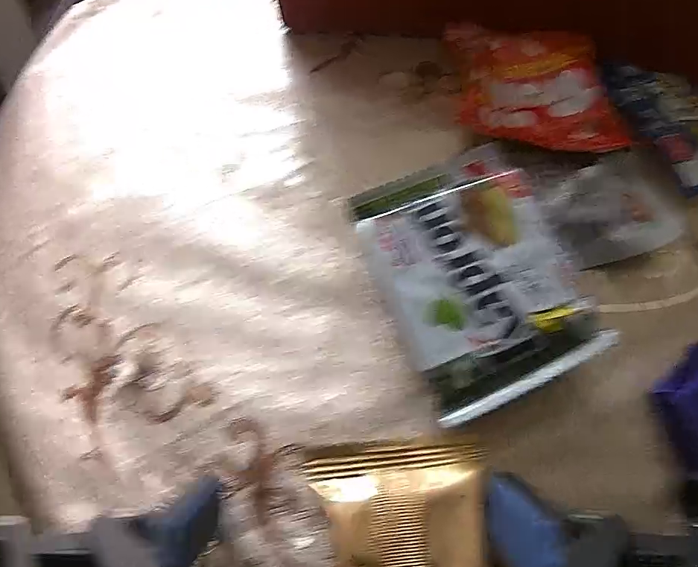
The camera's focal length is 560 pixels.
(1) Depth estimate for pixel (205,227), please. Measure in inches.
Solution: 8.1 inches
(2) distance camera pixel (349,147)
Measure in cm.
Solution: 22.4 centimetres
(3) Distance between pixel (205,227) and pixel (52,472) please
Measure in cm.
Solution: 10.5 centimetres
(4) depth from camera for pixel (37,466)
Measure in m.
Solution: 0.157 metres
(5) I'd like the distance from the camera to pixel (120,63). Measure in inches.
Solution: 10.8 inches
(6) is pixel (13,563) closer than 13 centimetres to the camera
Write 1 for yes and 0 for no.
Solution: 1
